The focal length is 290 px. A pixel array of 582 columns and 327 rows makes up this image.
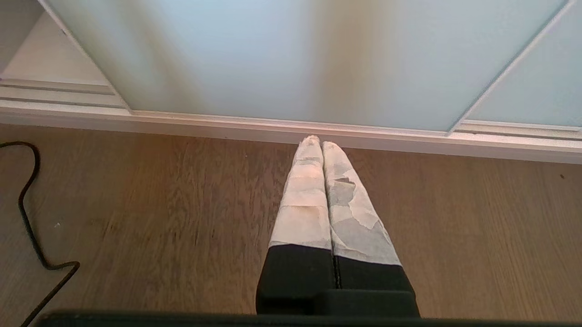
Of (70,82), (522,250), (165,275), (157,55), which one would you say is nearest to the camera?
(157,55)

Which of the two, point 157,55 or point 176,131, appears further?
point 176,131

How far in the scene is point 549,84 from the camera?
57.8 centimetres

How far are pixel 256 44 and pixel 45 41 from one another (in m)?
0.715

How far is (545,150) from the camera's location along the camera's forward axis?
2.479 ft

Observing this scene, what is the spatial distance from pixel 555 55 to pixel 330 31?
0.406 m

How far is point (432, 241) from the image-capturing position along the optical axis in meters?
0.691

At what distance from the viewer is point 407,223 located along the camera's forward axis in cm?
70.6

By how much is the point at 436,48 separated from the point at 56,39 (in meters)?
0.993

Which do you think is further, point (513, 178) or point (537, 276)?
point (513, 178)

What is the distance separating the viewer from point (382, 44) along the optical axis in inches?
20.04

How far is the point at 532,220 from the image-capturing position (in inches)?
28.54

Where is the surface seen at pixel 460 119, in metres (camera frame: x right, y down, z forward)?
(0.381, -0.104, 0.664)

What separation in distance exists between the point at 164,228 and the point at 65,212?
245 millimetres

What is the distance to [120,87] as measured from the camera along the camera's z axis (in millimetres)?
655

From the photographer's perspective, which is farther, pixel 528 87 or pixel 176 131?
pixel 176 131

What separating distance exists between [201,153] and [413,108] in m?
0.532

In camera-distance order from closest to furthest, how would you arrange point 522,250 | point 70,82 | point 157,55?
1. point 157,55
2. point 522,250
3. point 70,82

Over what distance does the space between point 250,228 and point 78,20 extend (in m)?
0.517

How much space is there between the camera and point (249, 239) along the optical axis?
67.9 centimetres

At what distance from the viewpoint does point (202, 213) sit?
0.701m

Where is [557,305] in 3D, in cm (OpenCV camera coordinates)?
(58.6, 31.2, 64.7)

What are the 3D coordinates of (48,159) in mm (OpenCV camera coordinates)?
(-630, -15, 747)
